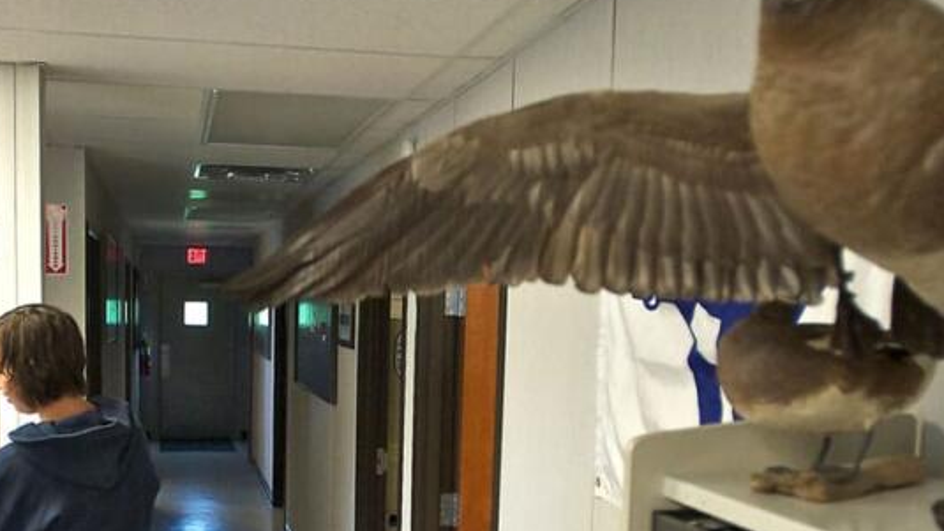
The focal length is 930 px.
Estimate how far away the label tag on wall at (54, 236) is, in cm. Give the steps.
Opposite edges: (56, 203), (56, 276)
Actual size: about 25.9 cm
Size in the image = 276 - 203 = 73 px
Depth = focal length * actual size / size in the image = 930 * 25.9 / 73 = 330.0 cm
